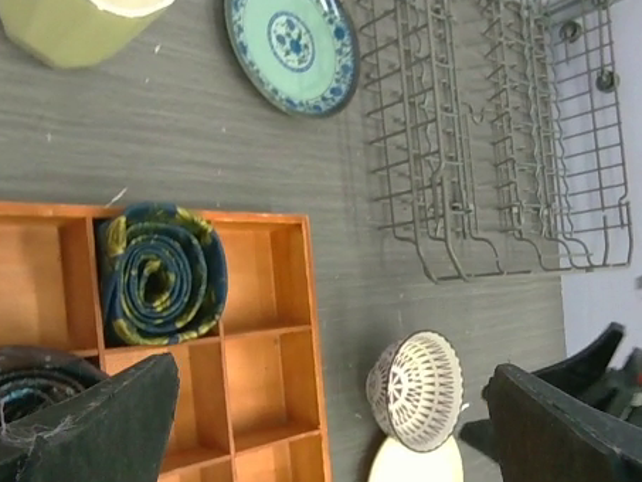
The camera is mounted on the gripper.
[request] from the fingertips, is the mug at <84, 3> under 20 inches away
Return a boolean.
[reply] true
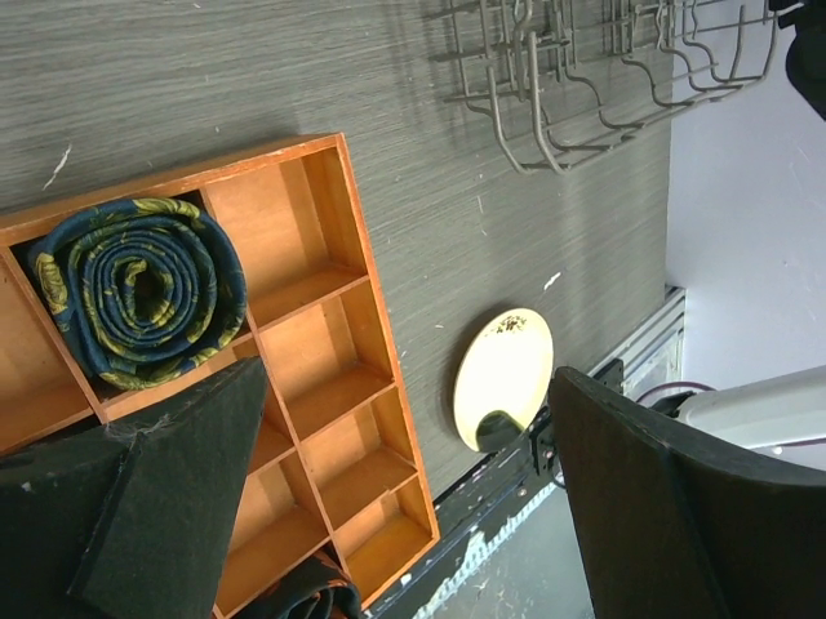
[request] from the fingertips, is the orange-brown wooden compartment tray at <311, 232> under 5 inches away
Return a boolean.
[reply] false
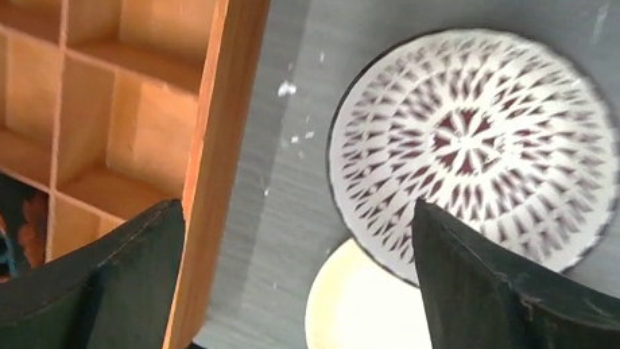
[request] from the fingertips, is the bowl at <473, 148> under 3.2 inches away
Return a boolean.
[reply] false
